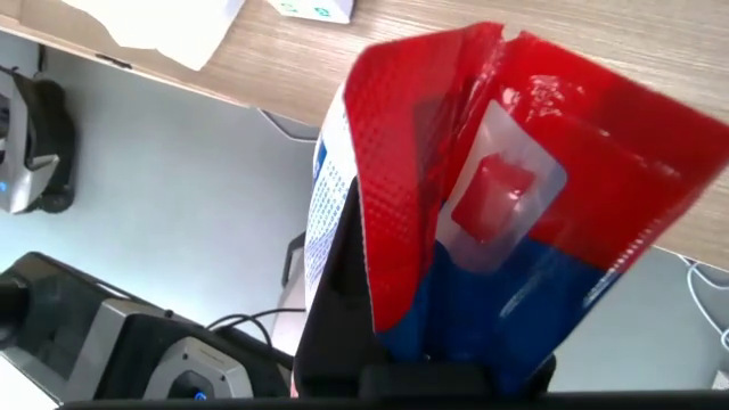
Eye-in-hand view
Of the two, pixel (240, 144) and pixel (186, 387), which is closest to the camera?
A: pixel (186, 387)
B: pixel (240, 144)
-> A
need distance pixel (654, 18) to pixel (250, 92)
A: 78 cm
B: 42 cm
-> B
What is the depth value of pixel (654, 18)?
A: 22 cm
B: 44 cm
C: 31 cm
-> C
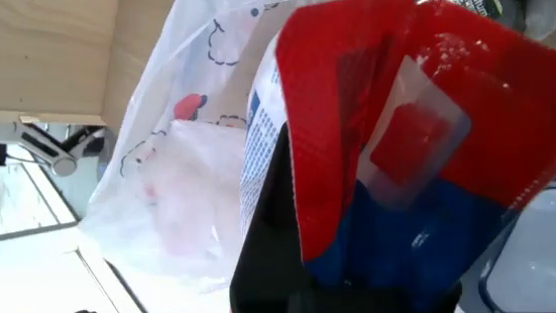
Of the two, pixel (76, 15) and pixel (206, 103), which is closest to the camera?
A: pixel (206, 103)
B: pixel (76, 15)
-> A
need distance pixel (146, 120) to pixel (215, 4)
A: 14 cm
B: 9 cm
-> B
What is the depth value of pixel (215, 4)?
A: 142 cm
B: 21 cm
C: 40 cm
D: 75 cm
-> B
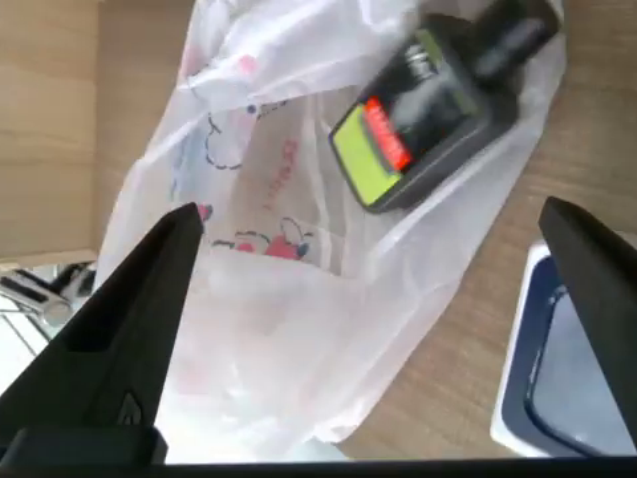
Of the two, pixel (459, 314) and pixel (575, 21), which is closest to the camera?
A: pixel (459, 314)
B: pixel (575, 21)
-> B
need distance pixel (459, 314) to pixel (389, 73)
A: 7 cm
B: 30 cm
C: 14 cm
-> C
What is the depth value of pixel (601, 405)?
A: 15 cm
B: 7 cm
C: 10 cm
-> A
